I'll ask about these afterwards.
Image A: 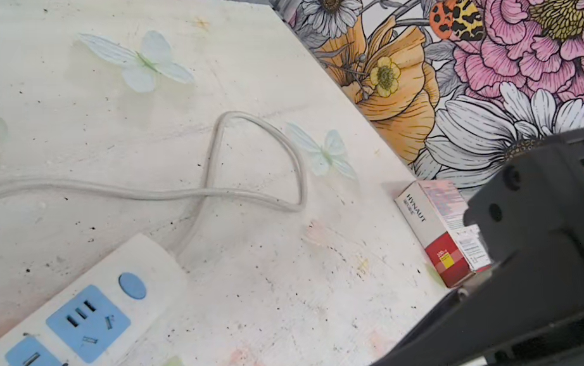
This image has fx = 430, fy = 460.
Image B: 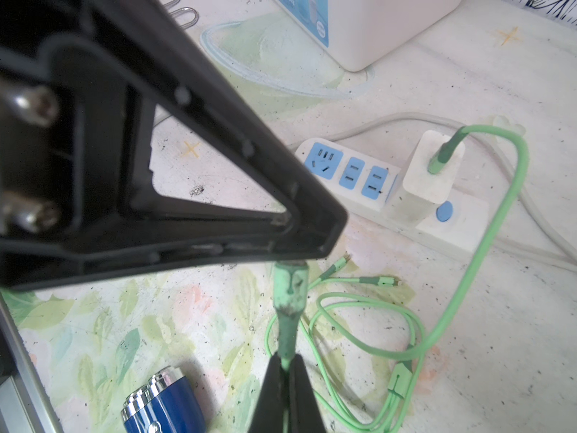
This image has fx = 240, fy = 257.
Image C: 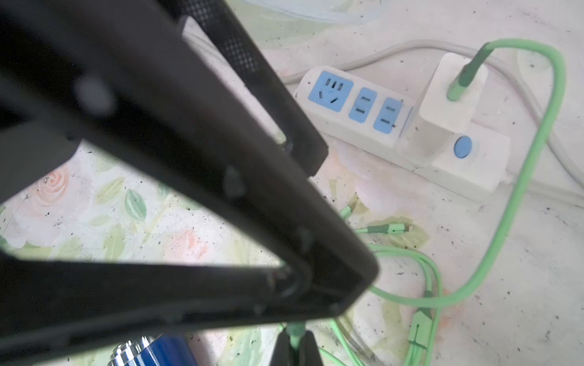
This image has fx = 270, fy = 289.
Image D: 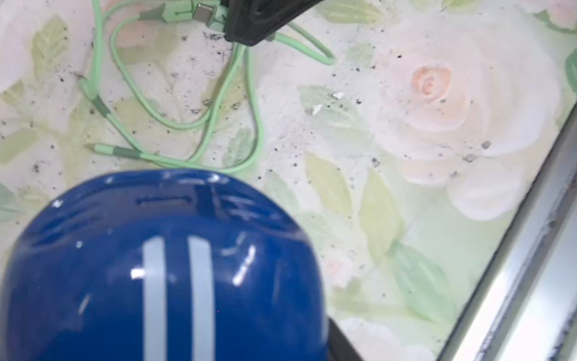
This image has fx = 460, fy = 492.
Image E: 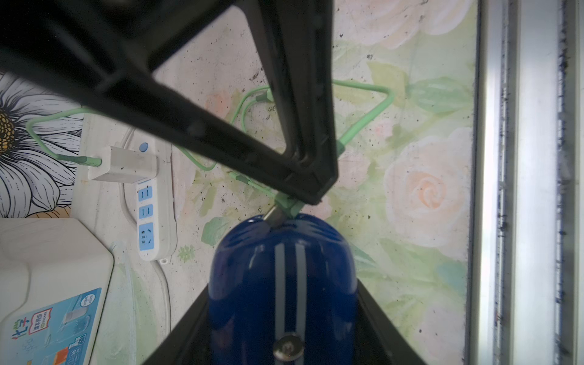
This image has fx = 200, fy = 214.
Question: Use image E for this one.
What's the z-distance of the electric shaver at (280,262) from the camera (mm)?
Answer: 65 millimetres

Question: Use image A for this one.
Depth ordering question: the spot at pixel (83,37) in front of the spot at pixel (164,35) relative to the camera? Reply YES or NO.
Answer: YES

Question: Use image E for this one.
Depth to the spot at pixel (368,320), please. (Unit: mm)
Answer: 71 millimetres

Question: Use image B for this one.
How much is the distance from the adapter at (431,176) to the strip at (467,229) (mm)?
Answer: 77 millimetres

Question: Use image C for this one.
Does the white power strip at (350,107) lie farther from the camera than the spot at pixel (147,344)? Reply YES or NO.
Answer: YES

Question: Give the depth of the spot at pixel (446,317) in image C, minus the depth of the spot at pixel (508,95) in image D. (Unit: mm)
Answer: -159 millimetres

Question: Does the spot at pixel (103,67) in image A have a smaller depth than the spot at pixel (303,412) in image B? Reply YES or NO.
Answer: NO

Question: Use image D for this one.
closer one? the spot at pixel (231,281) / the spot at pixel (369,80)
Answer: the spot at pixel (231,281)

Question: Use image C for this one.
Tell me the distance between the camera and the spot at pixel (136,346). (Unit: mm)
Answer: 199 millimetres

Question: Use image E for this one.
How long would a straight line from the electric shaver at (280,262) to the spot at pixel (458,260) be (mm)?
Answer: 169 millimetres

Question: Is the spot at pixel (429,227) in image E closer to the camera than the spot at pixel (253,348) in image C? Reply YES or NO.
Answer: YES

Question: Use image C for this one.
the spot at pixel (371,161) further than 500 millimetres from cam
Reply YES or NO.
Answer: NO

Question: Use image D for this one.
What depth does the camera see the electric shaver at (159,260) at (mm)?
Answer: 64 millimetres

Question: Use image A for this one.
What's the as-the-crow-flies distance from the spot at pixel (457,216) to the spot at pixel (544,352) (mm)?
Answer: 504 millimetres

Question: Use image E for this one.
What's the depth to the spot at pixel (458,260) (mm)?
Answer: 159 millimetres

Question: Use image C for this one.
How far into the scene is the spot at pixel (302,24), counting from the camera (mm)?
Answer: 313 millimetres

